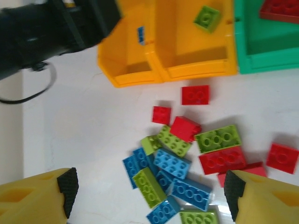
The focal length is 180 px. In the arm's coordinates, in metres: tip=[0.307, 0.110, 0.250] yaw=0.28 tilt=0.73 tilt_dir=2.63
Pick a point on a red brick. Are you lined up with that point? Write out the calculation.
Red brick: at (280, 9)
Spot straight below the gripper: (227, 138)
Gap right in the picture: about 0.068 m
Gap up in the picture: about 0.175 m
Picture right, in the arm's axes = (cos(yaw), sin(yaw)) = (cos(0.28), sin(0.28)) = (0.961, 0.276)
Picture up, in the arm's axes = (-sin(yaw), cos(yaw)) = (-0.276, 0.961)
Move = gap right * picture right + gap up * picture up = 0.068 * (0.961, 0.276) + 0.175 * (-0.276, 0.961) = (0.017, 0.187) m
Goal = tip + move = (0.307, 0.110) + (0.017, 0.187) = (0.324, 0.297) m
Distance to move = sqrt(0.017^2 + 0.187^2) = 0.188 m
Lined up (within 0.02 m)? 0.188 >= 0.02, so no
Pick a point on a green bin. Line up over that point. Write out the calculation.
Green bin: at (261, 61)
Spot straight below the gripper: (227, 138)
Gap right in the picture: about 0.047 m
Gap up in the picture: about 0.105 m
Picture right, in the arm's axes = (cos(yaw), sin(yaw)) = (cos(0.28), sin(0.28)) = (0.961, 0.276)
Picture up, in the arm's axes = (-sin(yaw), cos(yaw)) = (-0.276, 0.961)
Move = gap right * picture right + gap up * picture up = 0.047 * (0.961, 0.276) + 0.105 * (-0.276, 0.961) = (0.016, 0.114) m
Goal = tip + move = (0.307, 0.110) + (0.016, 0.114) = (0.323, 0.224) m
Distance to move = sqrt(0.016^2 + 0.114^2) = 0.115 m
Lined up already (within 0.02 m)? 0.115 >= 0.02, so no
